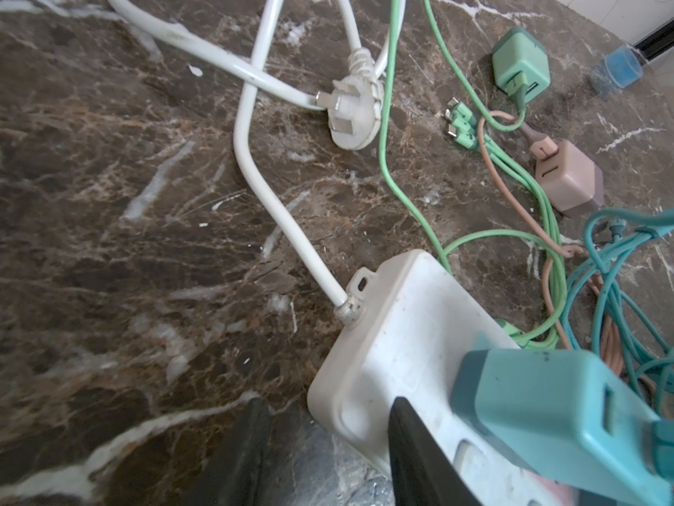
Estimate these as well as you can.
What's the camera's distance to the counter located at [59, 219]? 3.8 in
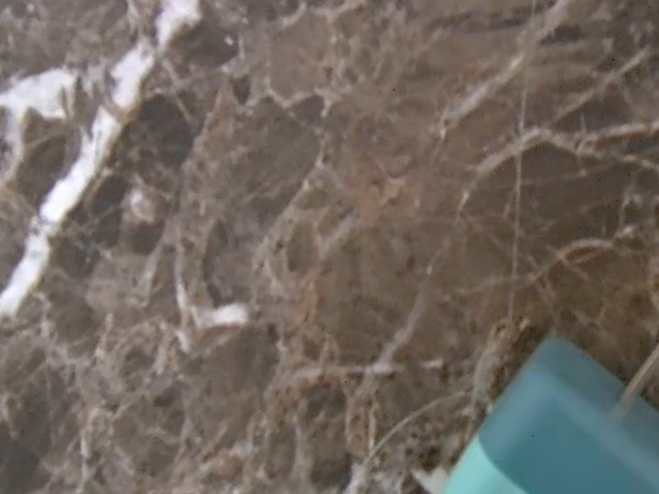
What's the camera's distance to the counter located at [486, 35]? 4.1 in
